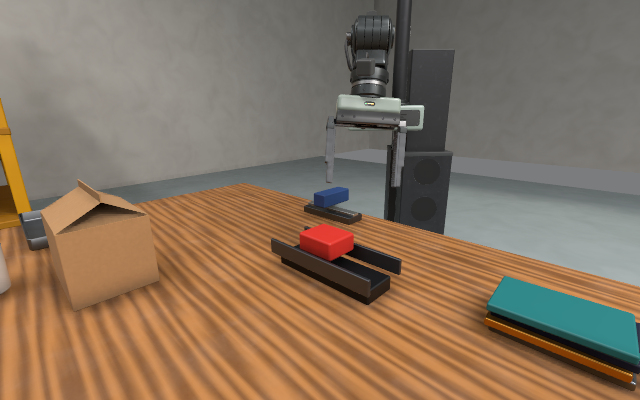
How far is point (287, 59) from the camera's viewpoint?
652.7cm

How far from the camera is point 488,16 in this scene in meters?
6.503

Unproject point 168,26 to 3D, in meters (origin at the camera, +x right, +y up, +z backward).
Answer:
(-2.342, 2.682, -4.801)

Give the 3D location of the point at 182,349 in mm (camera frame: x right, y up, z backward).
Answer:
(-182, -198, -411)

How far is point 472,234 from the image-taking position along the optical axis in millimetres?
2807

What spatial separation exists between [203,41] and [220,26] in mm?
444

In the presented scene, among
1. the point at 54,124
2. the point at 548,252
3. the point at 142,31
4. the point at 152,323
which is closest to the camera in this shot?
the point at 152,323

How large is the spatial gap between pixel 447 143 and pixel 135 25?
6686 millimetres

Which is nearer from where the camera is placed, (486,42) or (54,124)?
(54,124)

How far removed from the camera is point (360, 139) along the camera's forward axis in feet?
29.070

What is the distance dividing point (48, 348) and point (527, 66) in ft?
25.910

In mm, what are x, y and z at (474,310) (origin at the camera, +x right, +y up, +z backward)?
(242, -173, -486)

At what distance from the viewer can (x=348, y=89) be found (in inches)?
318.63

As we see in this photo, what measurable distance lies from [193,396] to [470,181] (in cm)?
521.7

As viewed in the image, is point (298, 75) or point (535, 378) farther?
point (298, 75)

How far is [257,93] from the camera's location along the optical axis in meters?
6.156

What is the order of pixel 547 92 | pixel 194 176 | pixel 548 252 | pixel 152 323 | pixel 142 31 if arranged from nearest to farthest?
pixel 152 323
pixel 548 252
pixel 142 31
pixel 194 176
pixel 547 92

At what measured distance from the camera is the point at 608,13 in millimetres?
5302

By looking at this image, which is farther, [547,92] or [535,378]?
[547,92]

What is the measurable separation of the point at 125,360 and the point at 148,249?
0.205 meters

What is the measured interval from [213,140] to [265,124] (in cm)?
121.0

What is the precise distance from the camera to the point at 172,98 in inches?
198.24

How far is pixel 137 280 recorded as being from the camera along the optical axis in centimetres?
54.8
